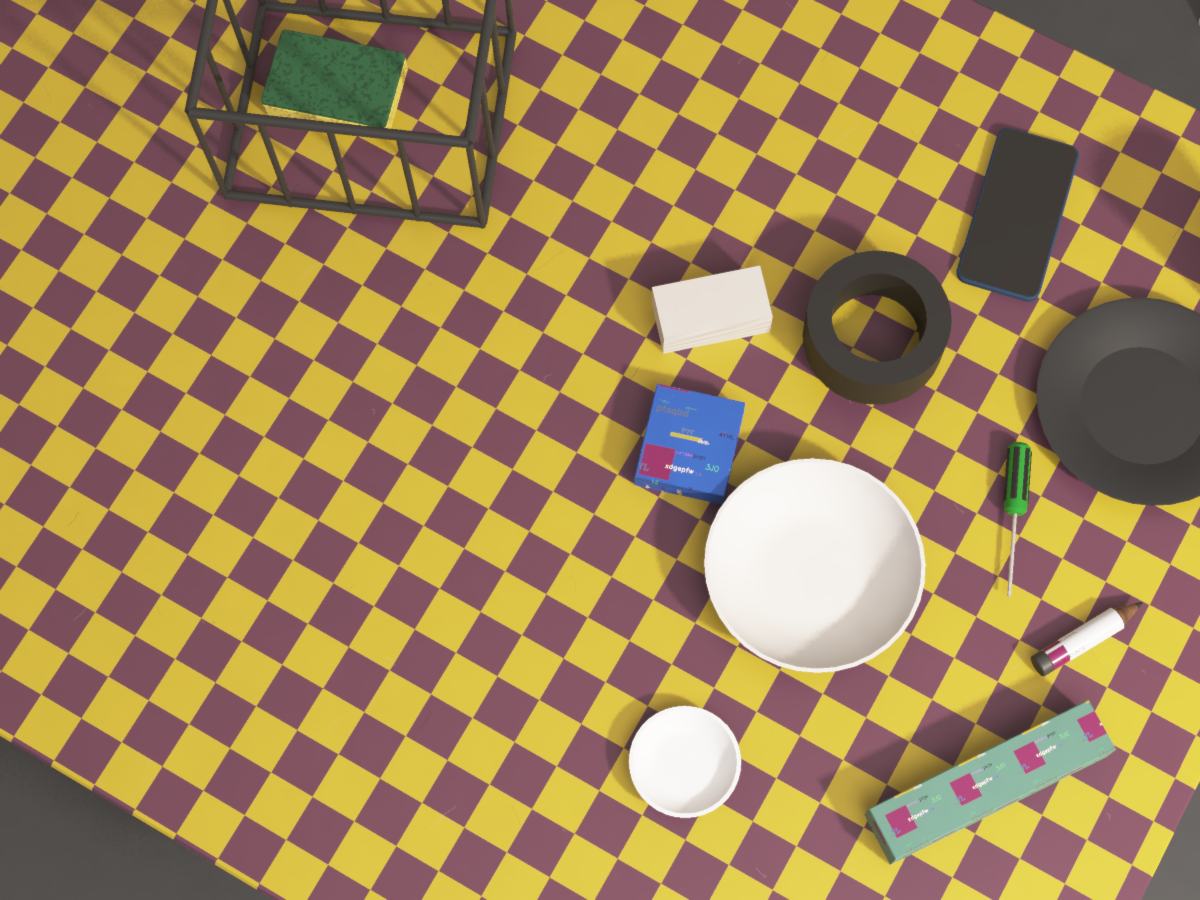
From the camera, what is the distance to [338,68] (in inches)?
71.49

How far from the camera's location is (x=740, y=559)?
170.0 cm

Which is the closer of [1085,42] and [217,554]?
[217,554]

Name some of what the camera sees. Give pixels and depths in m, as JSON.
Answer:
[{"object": "sponge", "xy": [334, 81], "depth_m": 1.812}, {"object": "marker", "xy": [1082, 638], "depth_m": 1.667}]

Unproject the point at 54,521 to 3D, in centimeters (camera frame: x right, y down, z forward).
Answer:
(-43.9, 5.8, 172.8)

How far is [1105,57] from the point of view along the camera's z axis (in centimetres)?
280.8

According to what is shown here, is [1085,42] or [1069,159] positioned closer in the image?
[1069,159]

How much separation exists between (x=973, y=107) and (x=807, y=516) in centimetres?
39.2

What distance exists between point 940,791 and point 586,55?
2.274 feet

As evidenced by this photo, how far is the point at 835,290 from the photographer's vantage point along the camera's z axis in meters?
1.73

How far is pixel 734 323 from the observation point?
68.15 inches

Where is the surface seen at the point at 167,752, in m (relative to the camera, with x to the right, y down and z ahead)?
(-0.337, 0.236, 1.671)

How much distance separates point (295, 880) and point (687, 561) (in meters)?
0.39

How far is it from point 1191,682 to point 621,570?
45.4 cm

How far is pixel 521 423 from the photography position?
174.7 centimetres

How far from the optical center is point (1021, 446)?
171.5 cm

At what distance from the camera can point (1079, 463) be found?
171.4 centimetres

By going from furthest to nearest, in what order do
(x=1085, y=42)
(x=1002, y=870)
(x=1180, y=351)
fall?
(x=1085, y=42) > (x=1180, y=351) > (x=1002, y=870)
